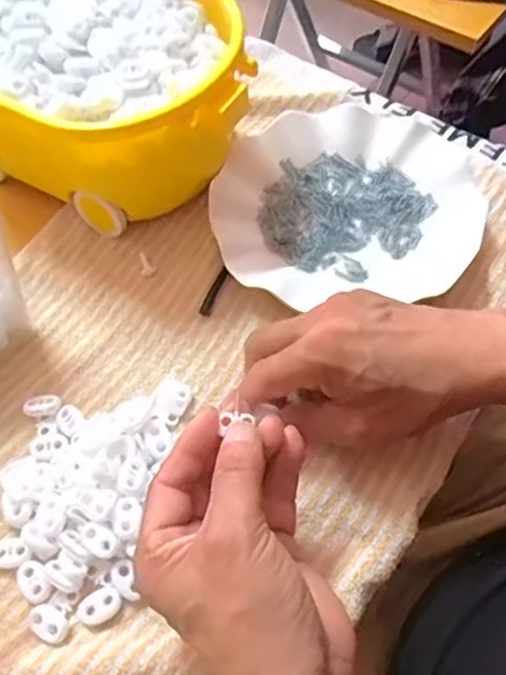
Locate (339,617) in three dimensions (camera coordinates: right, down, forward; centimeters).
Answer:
(3.8, 12.4, 27.0)

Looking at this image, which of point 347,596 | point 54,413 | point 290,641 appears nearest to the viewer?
point 290,641

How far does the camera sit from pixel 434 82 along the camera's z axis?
1152mm

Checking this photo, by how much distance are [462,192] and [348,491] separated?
232 mm

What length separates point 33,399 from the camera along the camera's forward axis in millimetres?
377

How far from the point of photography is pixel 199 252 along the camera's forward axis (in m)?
0.432

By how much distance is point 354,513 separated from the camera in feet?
1.119

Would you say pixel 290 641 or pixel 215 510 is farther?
pixel 215 510

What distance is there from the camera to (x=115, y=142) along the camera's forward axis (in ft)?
1.202

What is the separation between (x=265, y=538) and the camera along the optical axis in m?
0.252

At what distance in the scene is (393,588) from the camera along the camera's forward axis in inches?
14.63

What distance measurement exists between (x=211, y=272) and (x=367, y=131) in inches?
6.67

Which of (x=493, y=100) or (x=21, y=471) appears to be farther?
(x=493, y=100)

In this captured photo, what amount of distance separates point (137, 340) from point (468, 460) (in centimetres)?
23.4

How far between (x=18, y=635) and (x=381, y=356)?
23.5 centimetres

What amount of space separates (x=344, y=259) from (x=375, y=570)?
206 millimetres

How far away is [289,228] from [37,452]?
8.84 inches

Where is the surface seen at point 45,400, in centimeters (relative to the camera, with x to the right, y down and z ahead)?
(-12.7, 3.9, 37.6)

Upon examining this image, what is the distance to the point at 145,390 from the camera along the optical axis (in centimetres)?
38.8

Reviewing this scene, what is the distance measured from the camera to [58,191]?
17.25 inches

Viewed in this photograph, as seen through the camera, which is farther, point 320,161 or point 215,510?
point 320,161

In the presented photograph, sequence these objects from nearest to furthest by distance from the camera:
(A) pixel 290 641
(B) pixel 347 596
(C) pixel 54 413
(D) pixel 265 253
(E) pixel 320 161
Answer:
(A) pixel 290 641 < (B) pixel 347 596 < (C) pixel 54 413 < (D) pixel 265 253 < (E) pixel 320 161

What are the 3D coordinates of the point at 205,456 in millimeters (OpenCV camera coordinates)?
(-23, 58, 297)
